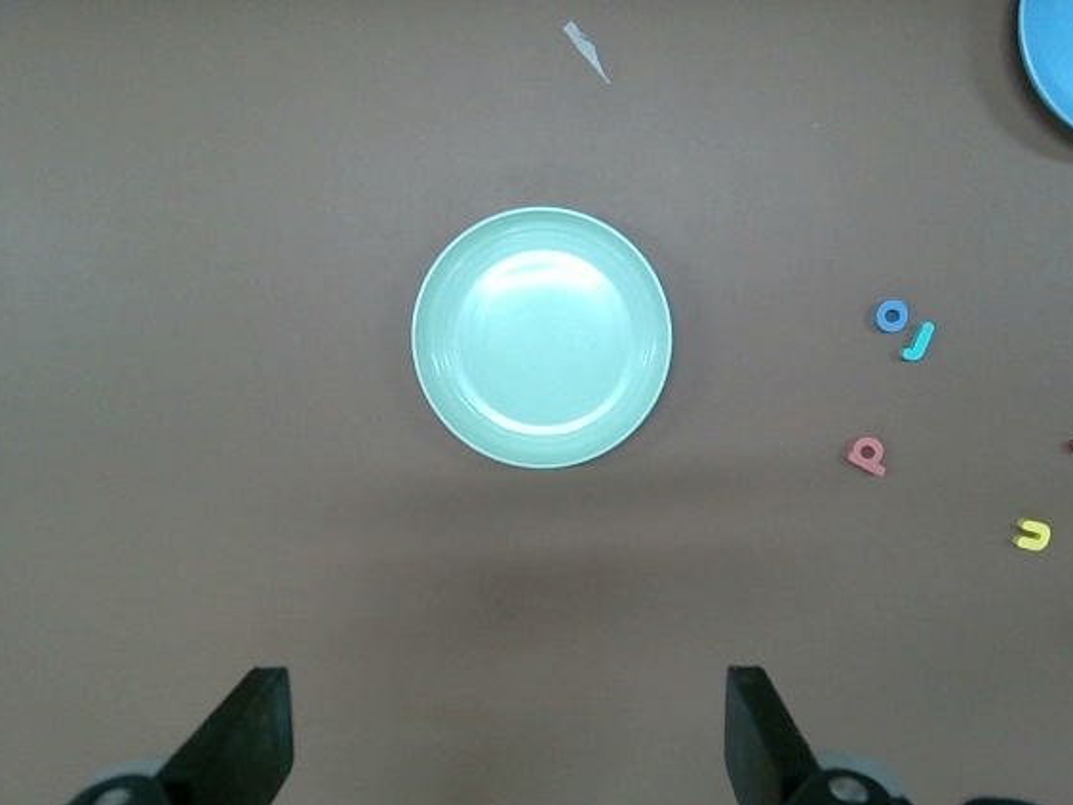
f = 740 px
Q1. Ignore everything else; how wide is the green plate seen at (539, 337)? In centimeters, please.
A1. 19.7 centimeters

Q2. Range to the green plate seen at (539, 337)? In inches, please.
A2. 22.8 inches

